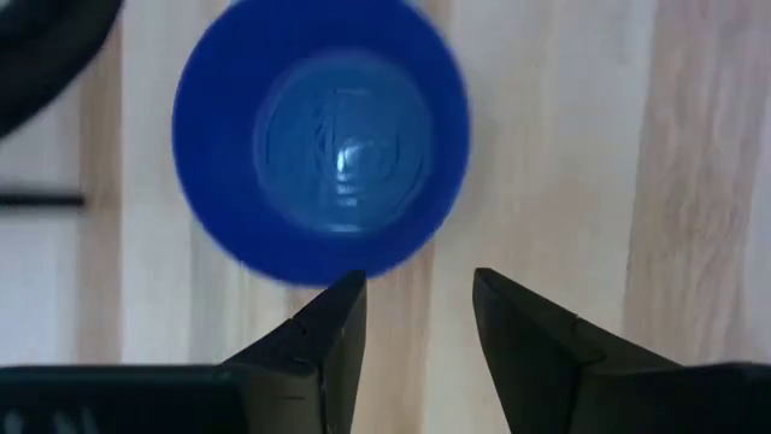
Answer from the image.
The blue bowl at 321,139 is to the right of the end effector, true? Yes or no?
No

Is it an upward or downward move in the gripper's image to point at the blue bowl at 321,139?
Up

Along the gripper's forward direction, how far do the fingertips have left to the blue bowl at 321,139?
0.102 m

